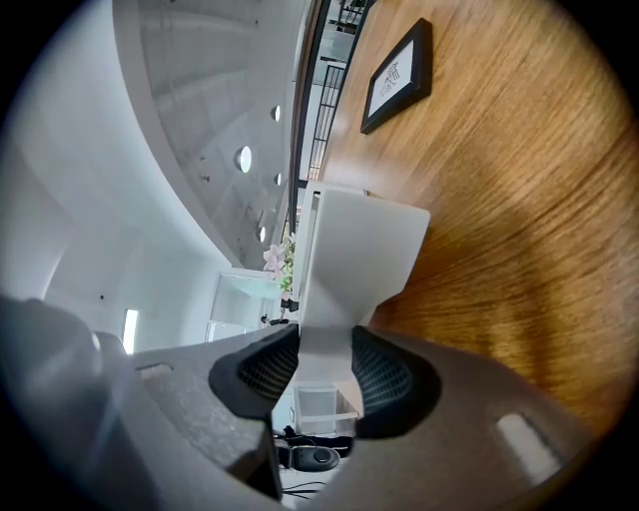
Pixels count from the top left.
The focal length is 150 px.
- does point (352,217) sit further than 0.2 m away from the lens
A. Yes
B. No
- B
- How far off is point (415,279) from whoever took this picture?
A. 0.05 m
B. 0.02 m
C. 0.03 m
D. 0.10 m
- D
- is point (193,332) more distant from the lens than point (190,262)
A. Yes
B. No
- B
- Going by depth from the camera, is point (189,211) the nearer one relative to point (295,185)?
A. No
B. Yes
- A
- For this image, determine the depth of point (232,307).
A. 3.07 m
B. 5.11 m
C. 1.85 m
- A
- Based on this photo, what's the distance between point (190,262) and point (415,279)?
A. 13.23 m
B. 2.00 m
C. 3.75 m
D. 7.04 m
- C
